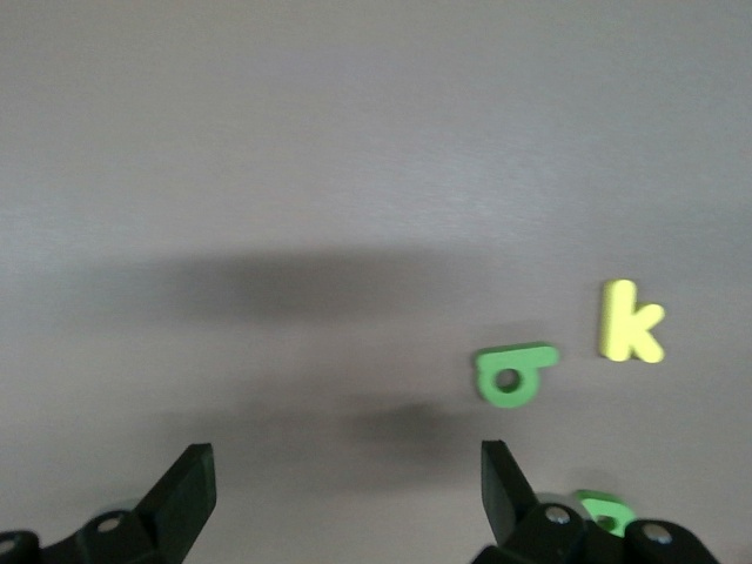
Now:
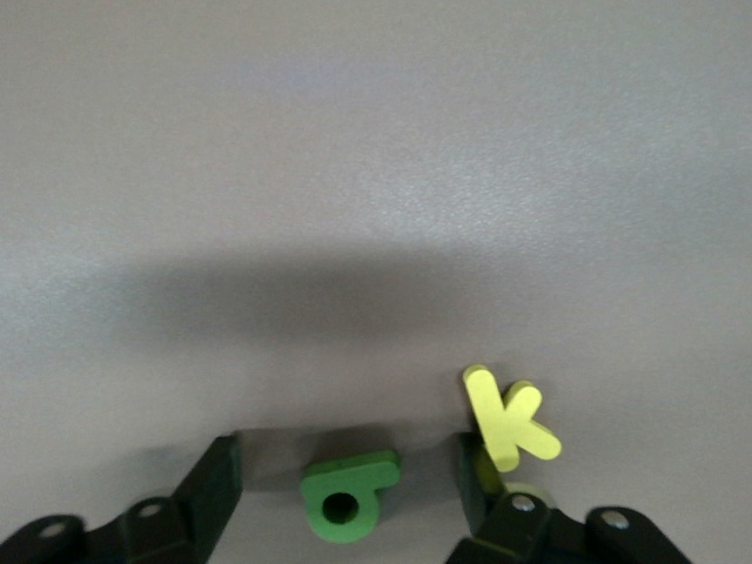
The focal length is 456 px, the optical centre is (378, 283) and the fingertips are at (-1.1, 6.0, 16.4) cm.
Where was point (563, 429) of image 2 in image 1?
[670, 342]
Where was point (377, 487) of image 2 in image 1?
[538, 366]
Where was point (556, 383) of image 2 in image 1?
[672, 305]
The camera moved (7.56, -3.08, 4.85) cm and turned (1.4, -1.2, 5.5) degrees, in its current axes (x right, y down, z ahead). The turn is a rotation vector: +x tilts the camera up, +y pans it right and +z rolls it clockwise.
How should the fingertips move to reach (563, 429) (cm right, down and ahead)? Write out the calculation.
In image 1: (670, 342)
Lens distortion: small
With the camera's turn undone = (670, 342) rotated by (-1.4, 1.2, -5.5) degrees = (689, 325)
Parallax in x = 689 - 563 = 126 px
Pixels from centre = 689 - 378 = 311 px
Depth = (focal length * move right - pixels from centre * move ahead) / parallax = (456 * 7.56 - 311 * 4.85) / 126 = (3447.36 - 1508.35) / 126 = 1939.01 / 126 = 15.4 cm
Right of the camera = (x - centre x) * depth / focal length = (563 - 378) * 15.4 / 456 = 6.2 cm
Down from the camera = (y - centre y) * depth / focal length = (429 - 283) * 15.4 / 456 = 4.9 cm
From the fingertips = (right, down, depth) - fingertips = (6.2, 4.9, 15.4) - (-1.1, 6.0, 16.4) = (7.3, -1.1, -1.0) cm
If I closed now, would that point be between the fingertips? no
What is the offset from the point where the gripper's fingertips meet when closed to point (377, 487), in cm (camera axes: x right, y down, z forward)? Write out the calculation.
In image 1: (538, 366)
Lens distortion: small
With the camera's turn undone = (538, 366) rotated by (-1.4, 1.2, -5.5) degrees = (557, 362)
Parallax in x = 557 - 377 = 180 px
Pixels from centre = 557 - 378 = 179 px
Depth = (focal length * move right - pixels from centre * move ahead) / parallax = (456 * 7.56 - 179 * 4.85) / 180 = (3447.36 - 868.15) / 180 = 2579.21 / 180 = 14.3 cm
Right of the camera = (x - centre x) * depth / focal length = (377 - 378) * 14.3 / 456 = 0.0 cm
Down from the camera = (y - centre y) * depth / focal length = (487 - 283) * 14.3 / 456 = 6.4 cm
From the fingertips = (right, down, depth) - fingertips = (0.0, 6.4, 14.3) - (-1.1, 6.0, 16.4) = (1.1, 0.4, -2.1) cm
If I closed now, would that point be between the fingertips? yes
